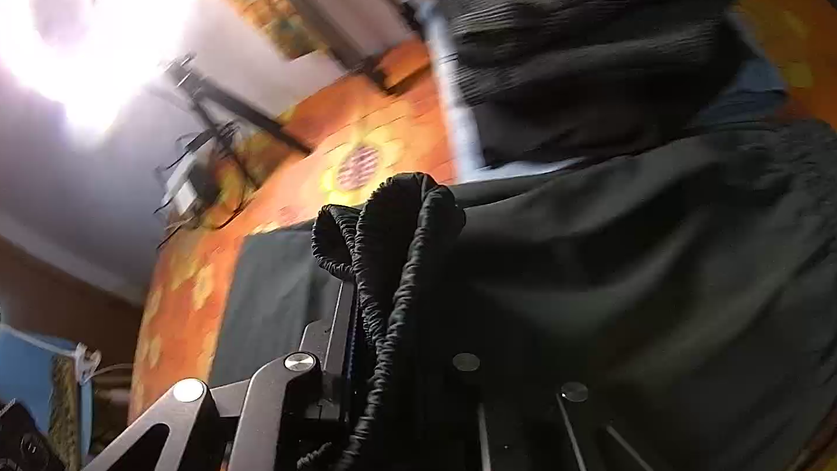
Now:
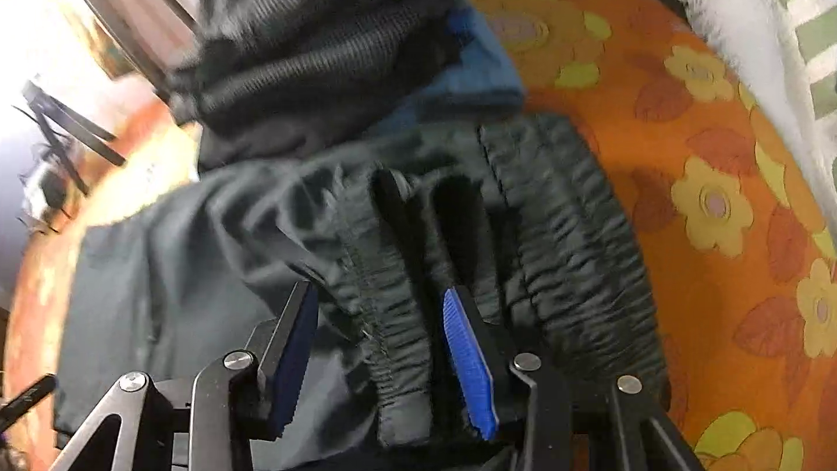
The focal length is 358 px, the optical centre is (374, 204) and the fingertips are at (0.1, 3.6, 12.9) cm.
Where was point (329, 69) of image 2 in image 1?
[662, 54]
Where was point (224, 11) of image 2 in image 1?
out of view
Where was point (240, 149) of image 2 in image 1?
[556, 134]
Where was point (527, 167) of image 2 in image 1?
[820, 165]
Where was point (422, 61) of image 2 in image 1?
[726, 56]
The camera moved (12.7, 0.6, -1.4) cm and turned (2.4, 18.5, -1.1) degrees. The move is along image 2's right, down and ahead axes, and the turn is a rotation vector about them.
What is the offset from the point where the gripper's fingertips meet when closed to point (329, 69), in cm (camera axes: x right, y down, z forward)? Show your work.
Same point in image 1: (662, 54)
Lens distortion: too large to triangulate
Depth: about 18.6 cm
Right of the camera: about -2.5 cm
Down from the camera: about -7.4 cm
From the fingertips = (right, down, depth) - fingertips = (-2.5, -7.4, 18.6) - (0.1, 3.6, 12.9) = (-2.6, -11.0, 5.7) cm
Would the fingertips close on that exact spot? no
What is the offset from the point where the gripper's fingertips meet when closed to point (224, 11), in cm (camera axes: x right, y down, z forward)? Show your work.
Same point in image 1: out of view, so can't triangulate
Depth: about 21.9 cm
Right of the camera: about -11.0 cm
Down from the camera: about -14.1 cm
From the fingertips = (right, down, depth) - fingertips = (-11.0, -14.1, 21.9) - (0.1, 3.6, 12.9) = (-11.1, -17.7, 9.0) cm
Would the fingertips close on that exact spot? no
